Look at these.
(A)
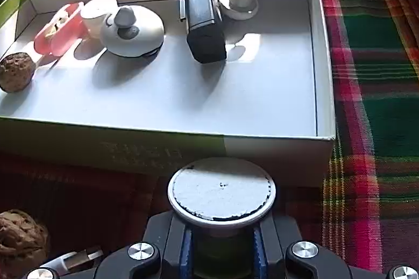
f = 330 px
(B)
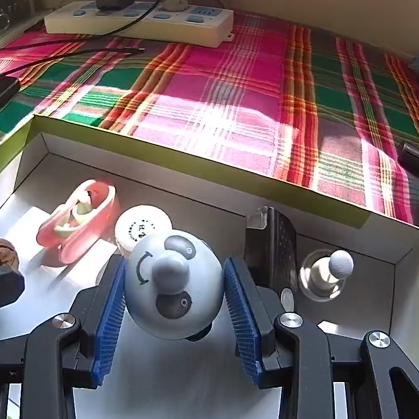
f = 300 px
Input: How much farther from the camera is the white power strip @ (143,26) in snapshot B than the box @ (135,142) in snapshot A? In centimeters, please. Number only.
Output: 19.3
